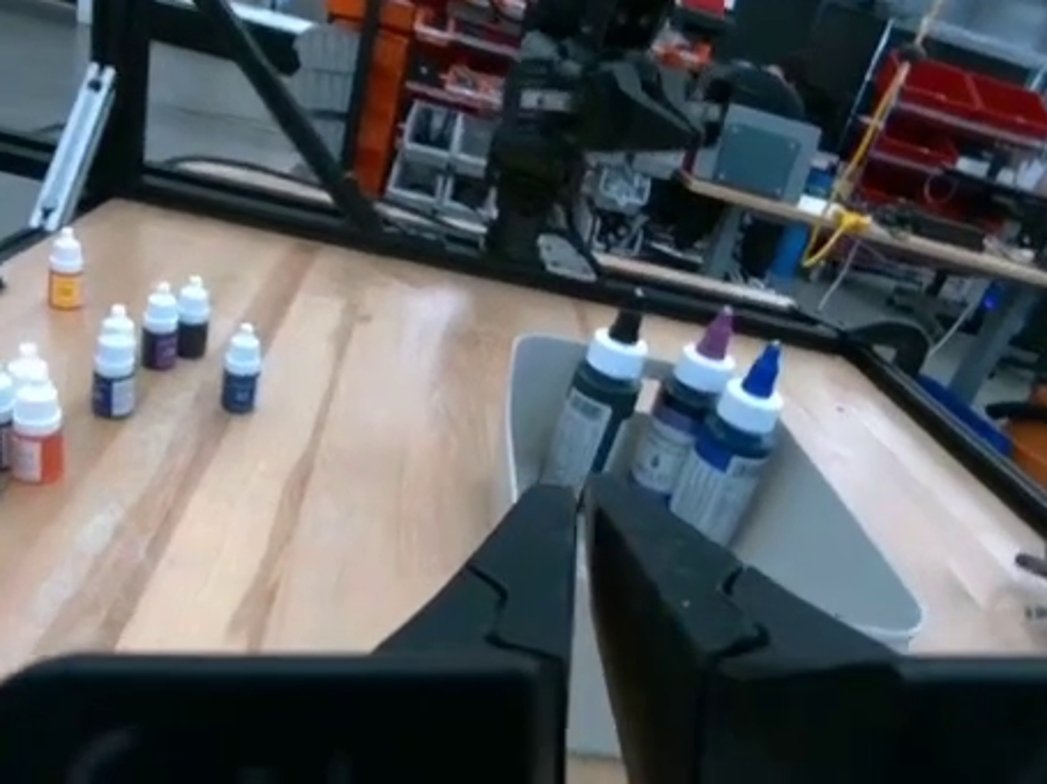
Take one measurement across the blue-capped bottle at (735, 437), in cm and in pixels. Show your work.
Physical span ≈ 3.1 cm
Opposite edges: (705, 424), (768, 451)
Span in the image = √((768 - 705)² + (451 - 424)²) = 69 px
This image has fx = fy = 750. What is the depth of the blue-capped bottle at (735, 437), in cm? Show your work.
Depth = focal length × physical span / span in the image = 750 × 3.1 / 69 = 33.7 cm
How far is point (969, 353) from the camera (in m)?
2.869
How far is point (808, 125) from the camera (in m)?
2.166
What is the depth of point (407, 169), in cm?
223.9
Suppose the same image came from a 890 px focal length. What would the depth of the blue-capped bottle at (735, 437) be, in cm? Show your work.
Depth = focal length × physical span / span in the image = 890 × 3.1 / 69 = 40.0 cm
